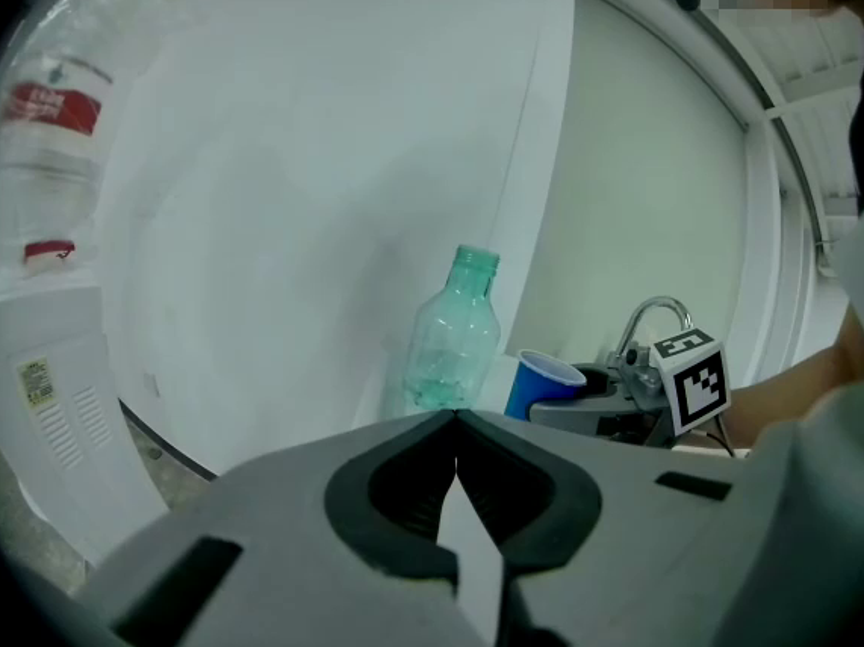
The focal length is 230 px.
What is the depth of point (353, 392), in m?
0.47
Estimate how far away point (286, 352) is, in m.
0.44
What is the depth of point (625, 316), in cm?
63.6
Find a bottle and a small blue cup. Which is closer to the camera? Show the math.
Bottle: pixel (457, 328), depth ≈ 29.7 cm
Small blue cup: pixel (545, 377), depth ≈ 19.1 cm
Comparison: 19.1 < 29.7
Closer: small blue cup
